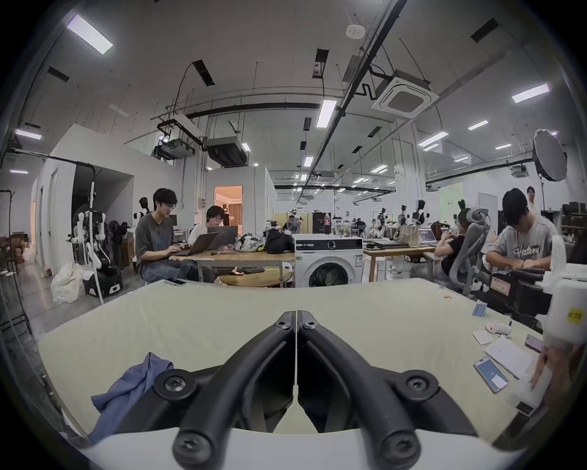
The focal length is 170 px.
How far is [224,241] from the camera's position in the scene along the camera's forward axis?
1529 mm

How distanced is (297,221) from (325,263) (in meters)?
4.568

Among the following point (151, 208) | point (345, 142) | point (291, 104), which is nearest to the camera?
point (291, 104)

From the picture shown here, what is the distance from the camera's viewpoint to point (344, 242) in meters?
1.397

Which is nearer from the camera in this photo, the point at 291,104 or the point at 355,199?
the point at 291,104

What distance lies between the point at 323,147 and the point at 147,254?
603.5cm

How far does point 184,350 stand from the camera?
16.11 inches

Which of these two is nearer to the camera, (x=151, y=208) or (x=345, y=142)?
(x=151, y=208)

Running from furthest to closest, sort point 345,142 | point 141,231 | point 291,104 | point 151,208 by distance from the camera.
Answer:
1. point 345,142
2. point 151,208
3. point 291,104
4. point 141,231

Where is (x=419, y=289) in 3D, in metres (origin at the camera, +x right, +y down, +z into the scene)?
(0.798, 0.340, 0.887)

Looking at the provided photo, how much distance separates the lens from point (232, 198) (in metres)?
6.169

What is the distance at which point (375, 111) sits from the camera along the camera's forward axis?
487.0cm

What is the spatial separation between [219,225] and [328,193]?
23.356 feet

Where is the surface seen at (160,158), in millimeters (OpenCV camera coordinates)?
(-4568, -2631, 4475)

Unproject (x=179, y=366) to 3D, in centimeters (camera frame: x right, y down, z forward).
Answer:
(-33.0, 37.7, 33.4)

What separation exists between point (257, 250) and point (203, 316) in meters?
0.815

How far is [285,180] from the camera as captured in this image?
813.9 centimetres

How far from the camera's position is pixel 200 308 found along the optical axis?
0.718 m

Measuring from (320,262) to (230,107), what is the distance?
3977 mm

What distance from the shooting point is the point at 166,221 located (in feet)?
4.721

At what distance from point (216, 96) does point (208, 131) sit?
196.0 centimetres

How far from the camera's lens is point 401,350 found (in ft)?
1.362

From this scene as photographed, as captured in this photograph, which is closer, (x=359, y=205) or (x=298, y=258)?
(x=298, y=258)
